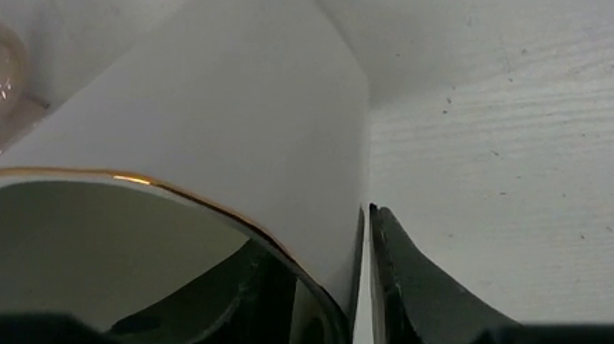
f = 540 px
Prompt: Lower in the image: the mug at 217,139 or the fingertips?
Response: The fingertips

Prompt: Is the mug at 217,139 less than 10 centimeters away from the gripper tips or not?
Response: Yes

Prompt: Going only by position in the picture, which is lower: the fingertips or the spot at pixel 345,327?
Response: The spot at pixel 345,327

